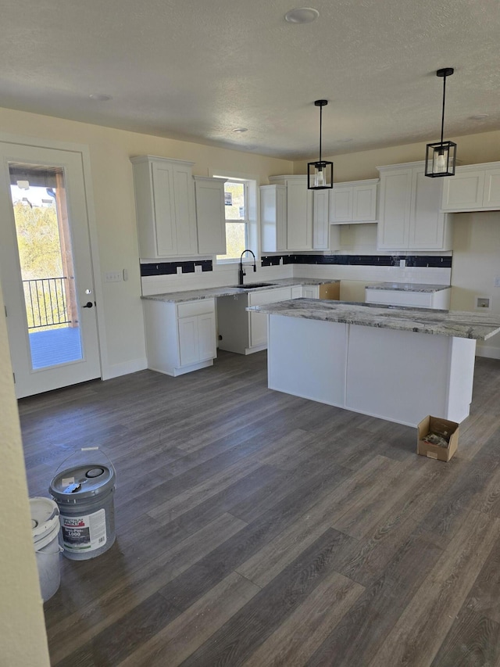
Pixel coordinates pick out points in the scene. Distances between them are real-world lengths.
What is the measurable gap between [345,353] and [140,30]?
276cm

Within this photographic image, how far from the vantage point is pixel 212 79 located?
3355 millimetres

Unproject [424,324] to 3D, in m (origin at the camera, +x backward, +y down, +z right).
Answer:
(-3.38, -0.06, 1.30)

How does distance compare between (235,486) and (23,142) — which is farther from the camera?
(23,142)

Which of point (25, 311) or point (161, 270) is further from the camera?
point (161, 270)

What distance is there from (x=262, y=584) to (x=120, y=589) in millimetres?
646

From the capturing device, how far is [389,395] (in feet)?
12.4

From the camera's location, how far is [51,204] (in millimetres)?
4422

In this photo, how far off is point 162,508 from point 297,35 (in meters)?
2.90

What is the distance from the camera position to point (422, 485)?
9.32 feet

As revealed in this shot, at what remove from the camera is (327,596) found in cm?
200

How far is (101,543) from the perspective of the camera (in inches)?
90.0

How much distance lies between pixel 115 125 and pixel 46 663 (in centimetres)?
493

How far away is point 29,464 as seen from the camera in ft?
10.5

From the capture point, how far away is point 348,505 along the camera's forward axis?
265 cm

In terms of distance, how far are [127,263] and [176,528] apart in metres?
3.40

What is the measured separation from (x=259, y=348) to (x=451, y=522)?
13.1ft

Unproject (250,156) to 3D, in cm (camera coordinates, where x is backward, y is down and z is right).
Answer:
(-639, -250, 1)

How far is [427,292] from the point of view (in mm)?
5398

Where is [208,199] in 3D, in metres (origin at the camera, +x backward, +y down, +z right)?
(-5.59, -1.66, -0.51)

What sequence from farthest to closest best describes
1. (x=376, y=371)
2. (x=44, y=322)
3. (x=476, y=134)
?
(x=476, y=134), (x=44, y=322), (x=376, y=371)

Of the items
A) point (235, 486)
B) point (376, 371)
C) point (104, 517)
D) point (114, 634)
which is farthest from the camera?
point (376, 371)

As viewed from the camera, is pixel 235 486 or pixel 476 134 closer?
pixel 235 486
